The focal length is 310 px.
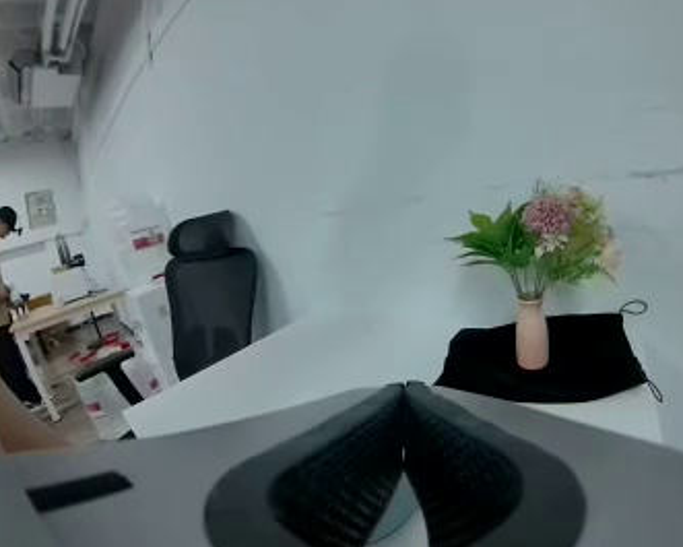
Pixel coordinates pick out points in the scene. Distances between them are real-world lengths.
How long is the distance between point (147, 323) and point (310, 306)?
1168 millimetres

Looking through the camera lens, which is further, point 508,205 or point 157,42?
point 157,42

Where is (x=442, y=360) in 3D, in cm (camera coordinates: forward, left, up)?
(58.4, -19.2, -17.4)

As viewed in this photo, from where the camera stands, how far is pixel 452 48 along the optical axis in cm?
49.0

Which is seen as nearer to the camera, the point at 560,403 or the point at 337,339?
the point at 560,403

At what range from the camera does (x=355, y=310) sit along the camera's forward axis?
88.1 cm

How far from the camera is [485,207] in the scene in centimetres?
55.4

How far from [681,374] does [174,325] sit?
5.243ft

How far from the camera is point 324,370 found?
662 millimetres

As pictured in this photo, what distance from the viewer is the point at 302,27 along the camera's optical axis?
2.358 feet

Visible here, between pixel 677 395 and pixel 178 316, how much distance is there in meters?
1.58

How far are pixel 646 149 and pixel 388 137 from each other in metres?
0.52

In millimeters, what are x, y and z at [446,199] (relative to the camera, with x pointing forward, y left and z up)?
(604, -215, 152)

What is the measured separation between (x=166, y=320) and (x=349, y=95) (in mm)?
1564

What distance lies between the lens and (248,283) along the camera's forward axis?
1094 mm

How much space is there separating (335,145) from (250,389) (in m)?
0.60

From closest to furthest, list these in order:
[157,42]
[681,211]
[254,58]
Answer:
[681,211], [254,58], [157,42]

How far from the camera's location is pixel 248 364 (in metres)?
0.77

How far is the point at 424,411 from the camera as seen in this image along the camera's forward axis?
95mm

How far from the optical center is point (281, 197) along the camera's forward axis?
957 millimetres

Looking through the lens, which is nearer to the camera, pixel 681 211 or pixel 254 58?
pixel 681 211

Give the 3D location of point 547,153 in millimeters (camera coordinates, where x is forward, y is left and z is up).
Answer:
(443, -358, 207)

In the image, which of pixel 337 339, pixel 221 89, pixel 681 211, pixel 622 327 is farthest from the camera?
pixel 221 89
